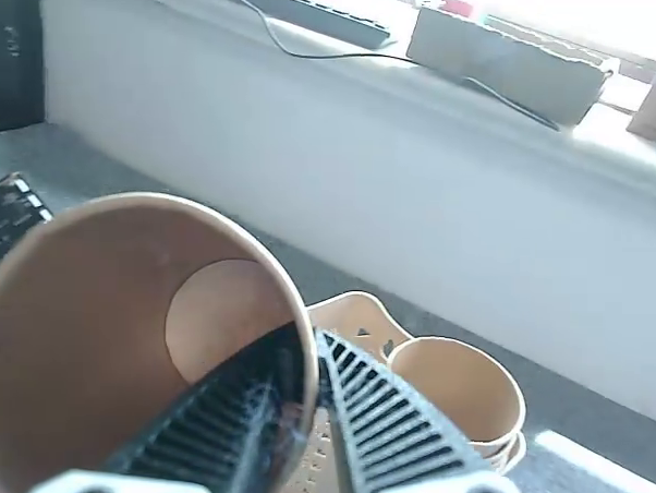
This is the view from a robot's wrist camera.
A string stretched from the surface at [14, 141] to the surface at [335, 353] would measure 75 cm.
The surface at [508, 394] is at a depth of 26 cm.
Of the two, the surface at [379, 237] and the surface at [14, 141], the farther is the surface at [14, 141].
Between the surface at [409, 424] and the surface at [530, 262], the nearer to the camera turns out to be the surface at [409, 424].
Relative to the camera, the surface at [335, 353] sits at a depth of 12 cm.
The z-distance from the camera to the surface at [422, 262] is 58 cm.
